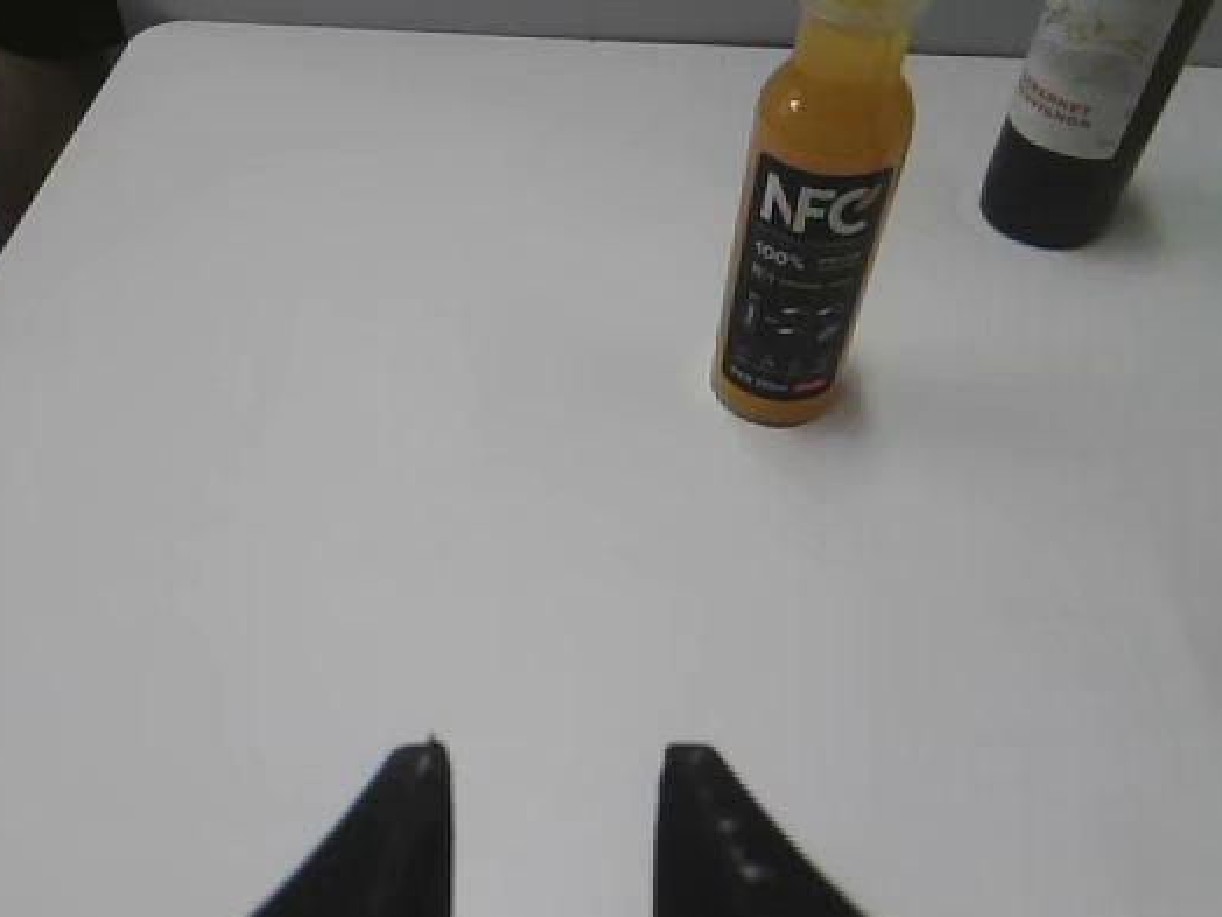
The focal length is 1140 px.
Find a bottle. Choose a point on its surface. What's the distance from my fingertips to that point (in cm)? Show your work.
Where the fingertips would meet: pixel (555, 837), depth ≈ 12.0 cm
Bottle: pixel (1104, 59), depth ≈ 47.1 cm
Ahead = object depth - fingertip depth = 47.1 - 12.0 = 35.1 cm
Right of the fingertips ≈ 23.0 cm
Down from the fingertips ≈ -22.3 cm
Total distance = √(ahead² + right² + down²) = √(35.1² + 23.0² + (-22.3)²) = 47.5 cm
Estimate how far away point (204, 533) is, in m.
0.440
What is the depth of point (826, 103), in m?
0.365
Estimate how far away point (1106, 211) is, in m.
0.531
